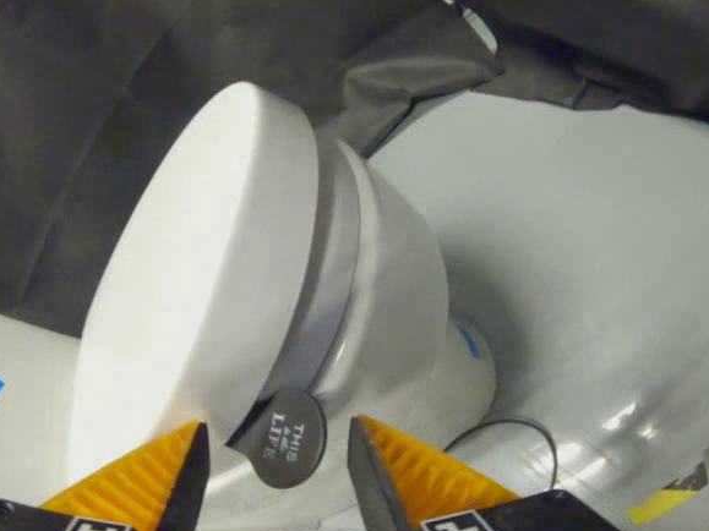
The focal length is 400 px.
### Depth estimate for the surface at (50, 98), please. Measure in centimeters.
58.5 centimeters

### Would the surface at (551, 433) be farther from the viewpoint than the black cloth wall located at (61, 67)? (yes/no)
no

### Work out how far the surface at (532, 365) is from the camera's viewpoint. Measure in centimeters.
46.4 centimeters

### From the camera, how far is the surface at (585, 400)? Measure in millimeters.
382 millimeters

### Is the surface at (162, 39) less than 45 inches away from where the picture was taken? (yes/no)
yes

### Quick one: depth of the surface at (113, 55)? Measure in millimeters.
609 millimeters

